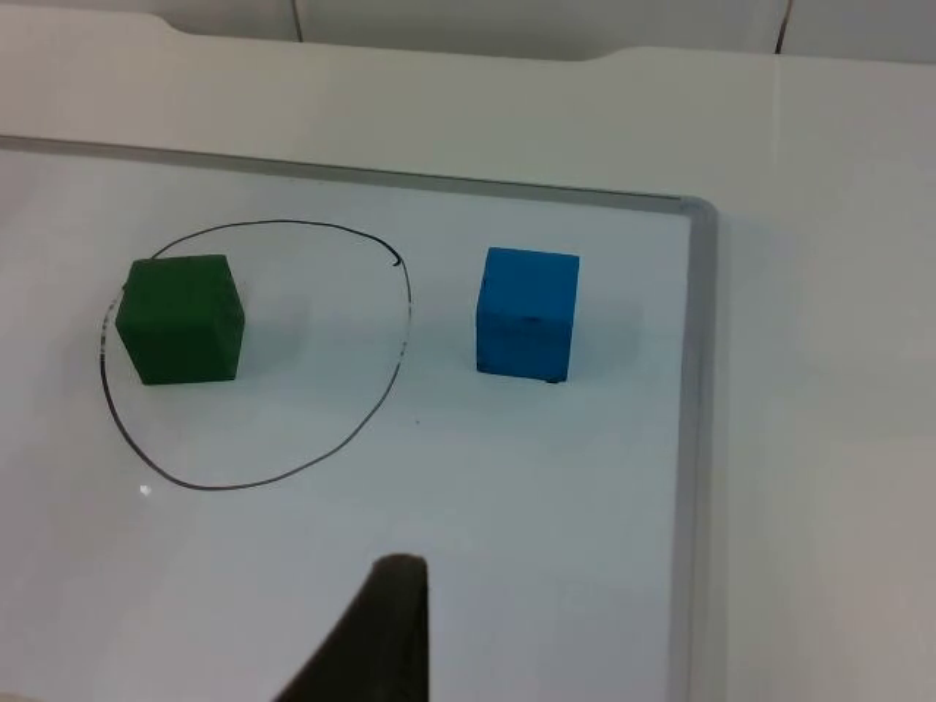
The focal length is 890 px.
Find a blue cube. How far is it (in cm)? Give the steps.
Location: (524, 315)
Edges: (518, 377), (532, 252)
Apparent size = sqrt((532 - 518)^2 + (377 - 252)^2) = 126 px
True size: about 6.6 cm
Depth = focal length * true size / apparent size = 890 * 6.6 / 126 = 46.6 cm
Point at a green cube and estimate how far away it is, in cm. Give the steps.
Location: (180, 318)
Edges: (116, 324), (243, 316)
Apparent size = sqrt((243 - 116)^2 + (324 - 316)^2) = 127 px
True size: about 6.9 cm
Depth = focal length * true size / apparent size = 890 * 6.9 / 127 = 48.4 cm
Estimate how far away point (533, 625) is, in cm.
38.5
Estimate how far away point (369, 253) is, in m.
0.55
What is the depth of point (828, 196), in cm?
56.8
